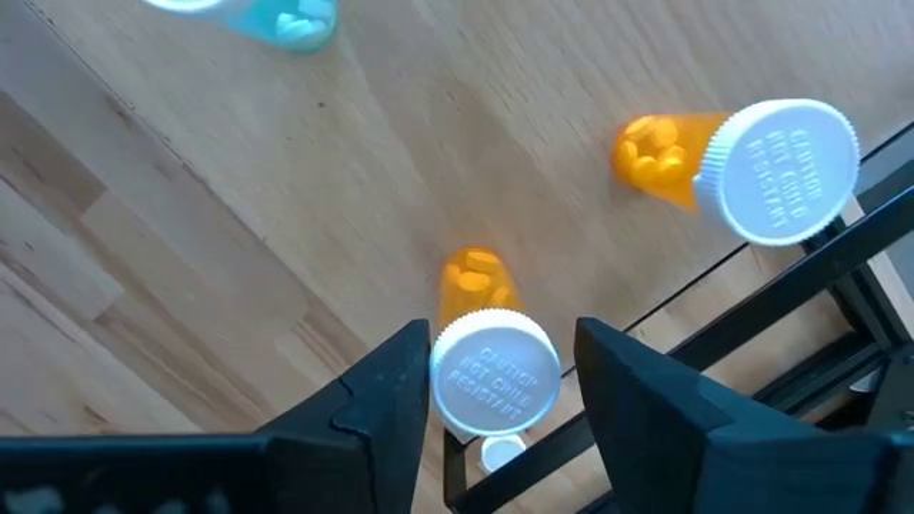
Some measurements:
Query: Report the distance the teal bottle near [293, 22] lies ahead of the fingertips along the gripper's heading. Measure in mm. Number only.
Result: 35
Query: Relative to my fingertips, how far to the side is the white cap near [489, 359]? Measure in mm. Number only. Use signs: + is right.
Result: -6
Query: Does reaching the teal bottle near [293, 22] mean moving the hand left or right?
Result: left
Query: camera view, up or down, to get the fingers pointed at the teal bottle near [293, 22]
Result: up
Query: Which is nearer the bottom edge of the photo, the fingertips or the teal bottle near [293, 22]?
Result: the fingertips
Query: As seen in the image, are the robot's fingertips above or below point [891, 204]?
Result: below
